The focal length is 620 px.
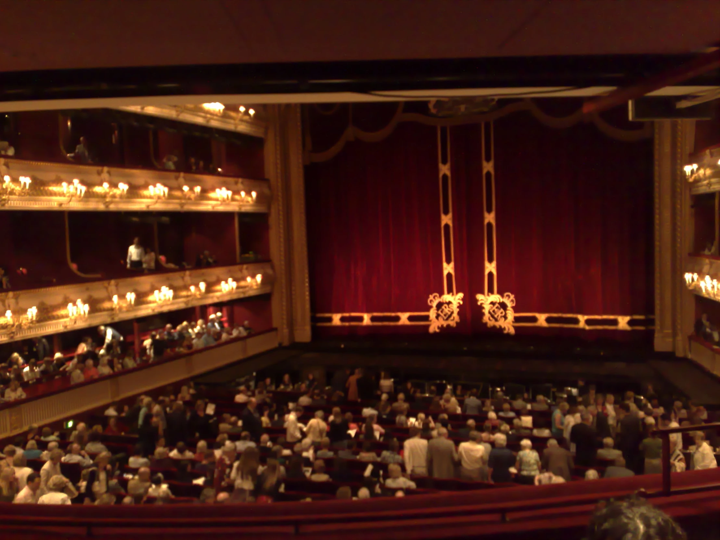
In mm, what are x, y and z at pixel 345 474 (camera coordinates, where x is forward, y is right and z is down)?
(6168, -146, 2026)

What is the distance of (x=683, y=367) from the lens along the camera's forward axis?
12.4 meters

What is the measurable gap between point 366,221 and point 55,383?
8.80m

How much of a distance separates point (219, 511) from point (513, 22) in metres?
2.04

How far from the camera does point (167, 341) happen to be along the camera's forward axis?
13.8m

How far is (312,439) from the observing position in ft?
24.5

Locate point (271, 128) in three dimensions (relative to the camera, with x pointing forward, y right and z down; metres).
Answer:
(16.45, -2.34, -3.74)

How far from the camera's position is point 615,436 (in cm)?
754

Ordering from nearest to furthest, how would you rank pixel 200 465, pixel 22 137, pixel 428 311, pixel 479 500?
1. pixel 479 500
2. pixel 200 465
3. pixel 22 137
4. pixel 428 311

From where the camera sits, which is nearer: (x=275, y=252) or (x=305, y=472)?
(x=305, y=472)

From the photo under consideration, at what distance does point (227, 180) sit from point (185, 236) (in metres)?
2.59

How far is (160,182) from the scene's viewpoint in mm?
13508

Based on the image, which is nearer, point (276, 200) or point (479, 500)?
point (479, 500)

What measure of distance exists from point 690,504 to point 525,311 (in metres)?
13.9

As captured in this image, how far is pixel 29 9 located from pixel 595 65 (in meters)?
1.93

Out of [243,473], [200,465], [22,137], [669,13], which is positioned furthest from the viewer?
[22,137]

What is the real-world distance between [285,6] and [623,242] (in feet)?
48.2

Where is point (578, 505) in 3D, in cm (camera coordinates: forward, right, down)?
(226, 79, 85)

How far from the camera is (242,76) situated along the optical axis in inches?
94.1

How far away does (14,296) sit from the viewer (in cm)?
1037

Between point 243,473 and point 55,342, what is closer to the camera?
point 243,473

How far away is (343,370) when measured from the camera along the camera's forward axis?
41.5 feet

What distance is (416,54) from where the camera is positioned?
2.31 m
